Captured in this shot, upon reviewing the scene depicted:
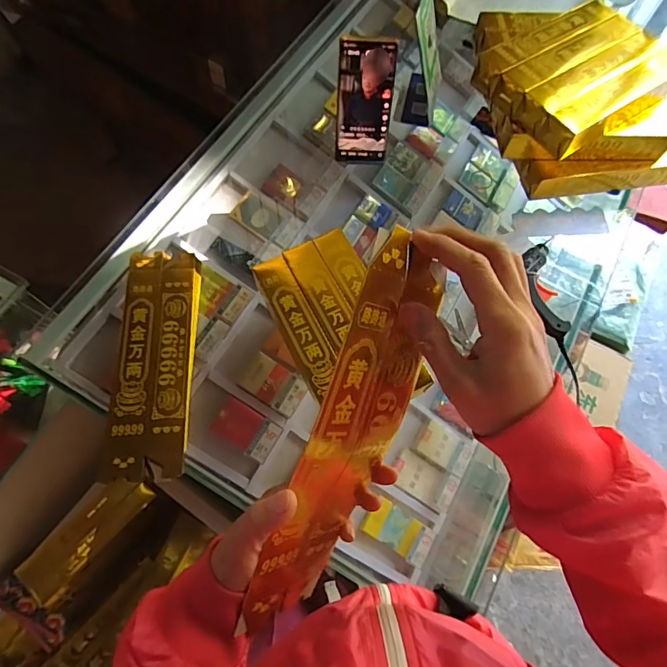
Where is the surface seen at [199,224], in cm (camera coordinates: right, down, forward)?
(-20.2, -16.4, 67.0)

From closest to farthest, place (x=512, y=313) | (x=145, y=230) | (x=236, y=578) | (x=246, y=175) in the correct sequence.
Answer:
(x=512, y=313) → (x=236, y=578) → (x=145, y=230) → (x=246, y=175)

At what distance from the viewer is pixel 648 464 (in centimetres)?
26.9

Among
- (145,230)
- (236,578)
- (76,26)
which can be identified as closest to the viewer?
(236,578)

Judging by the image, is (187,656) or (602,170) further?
(602,170)

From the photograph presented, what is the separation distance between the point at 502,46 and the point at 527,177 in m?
0.17

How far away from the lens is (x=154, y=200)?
646 mm

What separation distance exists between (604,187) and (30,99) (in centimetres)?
184.5

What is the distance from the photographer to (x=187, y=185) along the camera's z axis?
2.190 feet

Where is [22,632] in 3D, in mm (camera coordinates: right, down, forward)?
(-573, 551, 818)

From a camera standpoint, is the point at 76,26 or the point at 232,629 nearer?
the point at 232,629

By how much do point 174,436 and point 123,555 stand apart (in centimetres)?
57.1

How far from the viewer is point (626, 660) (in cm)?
28.0

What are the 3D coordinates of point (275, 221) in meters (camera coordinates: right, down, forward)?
(-0.090, -0.174, 0.693)

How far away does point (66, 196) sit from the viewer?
147.3 centimetres

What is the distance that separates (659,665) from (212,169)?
2.378 feet

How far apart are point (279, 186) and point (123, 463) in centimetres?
44.9

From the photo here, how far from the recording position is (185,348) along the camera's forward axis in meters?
0.53

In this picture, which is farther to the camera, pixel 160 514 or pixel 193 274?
pixel 160 514

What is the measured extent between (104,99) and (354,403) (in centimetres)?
169.1

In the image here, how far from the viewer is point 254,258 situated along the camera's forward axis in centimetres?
65.5

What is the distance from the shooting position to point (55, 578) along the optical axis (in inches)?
31.17

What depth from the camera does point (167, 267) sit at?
574 millimetres
